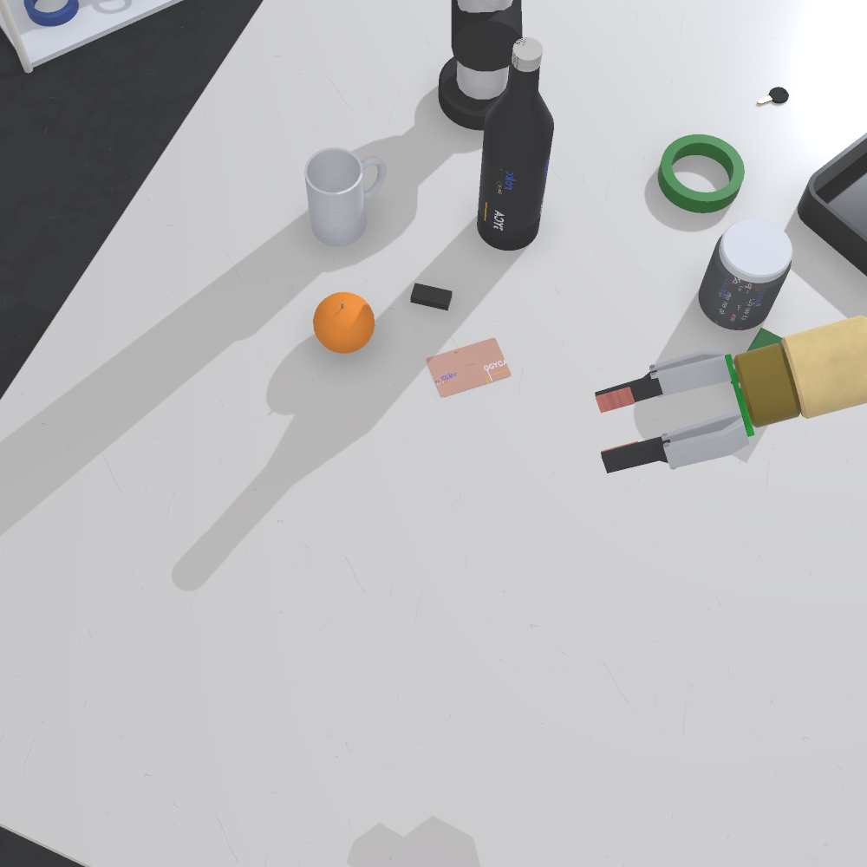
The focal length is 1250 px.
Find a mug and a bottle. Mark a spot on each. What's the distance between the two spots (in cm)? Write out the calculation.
Mug: pixel (344, 207), depth: about 144.6 cm
Bottle: pixel (515, 155), depth: about 135.2 cm
Difference across the image: about 19.5 cm
Depth difference = 144.6 - 135.2 = 9.4 cm
Straight-line distance = sqrt(difference across the image^2 + depth difference^2) = sqrt(19.5^2 + 9.4^2) = 21.6 cm
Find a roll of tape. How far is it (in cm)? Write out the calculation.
Location: (708, 150)
Opposite edges: (661, 158), (739, 189)
Span in pixels = sqrt((739 - 661)^2 + (189 - 158)^2) = 84 px
Actual span: about 10.2 cm
Distance from the camera = focal length * actual span / span in pixels = 1250 * 10.2 / 84 = 151.8 cm
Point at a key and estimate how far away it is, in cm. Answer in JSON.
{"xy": [775, 96], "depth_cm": 161.9}
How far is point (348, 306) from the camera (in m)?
1.40
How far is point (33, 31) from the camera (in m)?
2.52
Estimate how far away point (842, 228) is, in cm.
148.6
